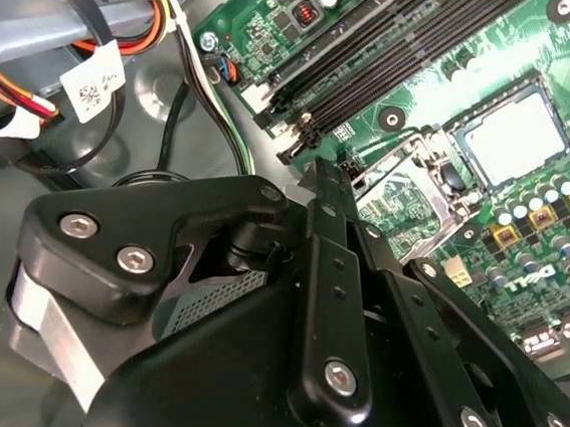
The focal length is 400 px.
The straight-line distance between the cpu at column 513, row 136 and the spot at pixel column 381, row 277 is 11cm.
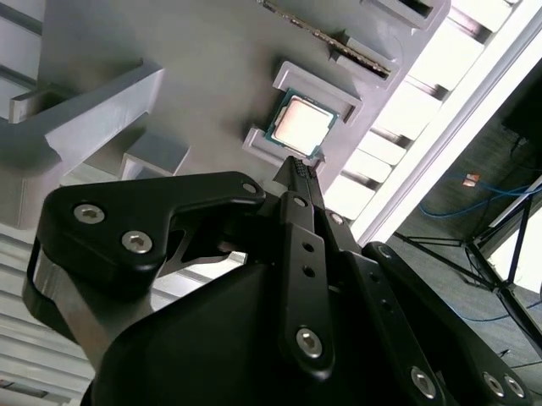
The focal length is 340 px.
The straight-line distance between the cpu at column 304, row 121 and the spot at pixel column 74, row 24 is 16cm.
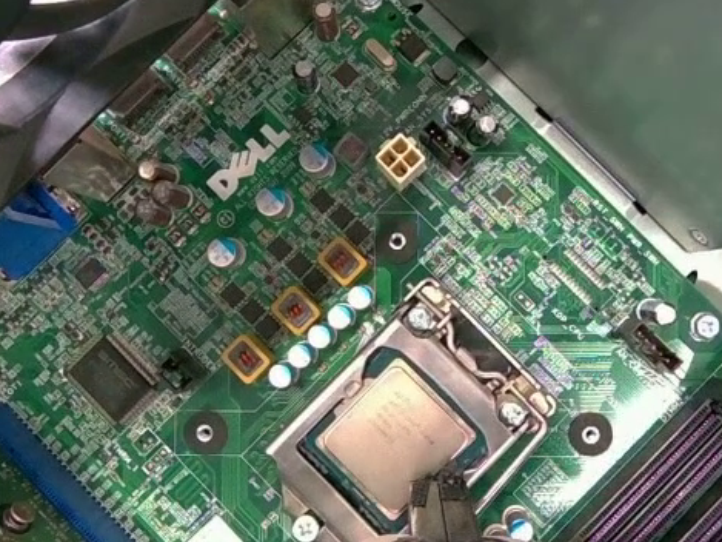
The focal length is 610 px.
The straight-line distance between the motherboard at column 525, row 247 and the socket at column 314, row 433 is 8cm.
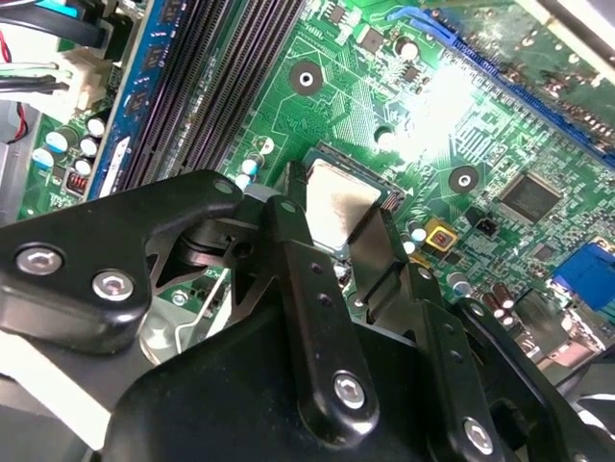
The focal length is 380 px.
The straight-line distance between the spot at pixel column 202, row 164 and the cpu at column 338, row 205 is 6cm.
